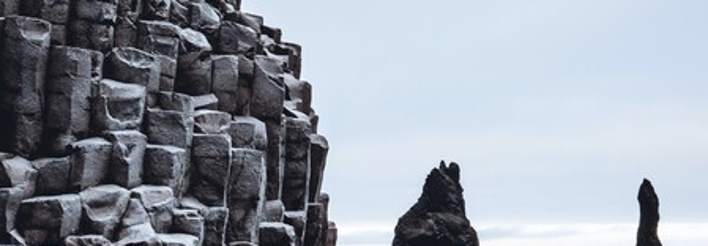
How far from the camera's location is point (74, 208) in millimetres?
30696

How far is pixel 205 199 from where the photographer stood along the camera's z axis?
121ft

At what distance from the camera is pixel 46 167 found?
1257 inches

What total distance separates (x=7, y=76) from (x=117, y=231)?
8.63 m

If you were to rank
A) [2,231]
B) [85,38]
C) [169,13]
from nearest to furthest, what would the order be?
[2,231], [85,38], [169,13]

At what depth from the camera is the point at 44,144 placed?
33.3m

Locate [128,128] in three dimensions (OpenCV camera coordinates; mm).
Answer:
(-10750, 265, 34972)

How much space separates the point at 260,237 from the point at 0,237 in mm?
14031

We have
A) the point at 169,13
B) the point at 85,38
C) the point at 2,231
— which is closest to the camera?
the point at 2,231

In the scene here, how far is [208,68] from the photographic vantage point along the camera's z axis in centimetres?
4138

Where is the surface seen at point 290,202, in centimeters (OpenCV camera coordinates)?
(-390, 496, 4494)

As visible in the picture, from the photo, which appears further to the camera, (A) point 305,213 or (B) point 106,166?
(A) point 305,213

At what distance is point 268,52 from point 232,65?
30.3 ft

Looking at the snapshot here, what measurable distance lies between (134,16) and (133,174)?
31.3ft

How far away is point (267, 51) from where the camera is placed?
5011 cm

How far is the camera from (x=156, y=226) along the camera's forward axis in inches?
1310

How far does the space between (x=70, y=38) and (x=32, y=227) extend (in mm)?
9997

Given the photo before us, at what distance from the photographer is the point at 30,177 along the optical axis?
31.4m

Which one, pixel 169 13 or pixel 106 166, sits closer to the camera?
pixel 106 166

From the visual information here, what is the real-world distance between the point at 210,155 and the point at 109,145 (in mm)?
5429

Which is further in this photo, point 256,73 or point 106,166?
point 256,73

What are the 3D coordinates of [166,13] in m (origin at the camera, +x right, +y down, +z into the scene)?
(-10.47, -6.13, 40.86)

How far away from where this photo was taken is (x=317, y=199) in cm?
5008
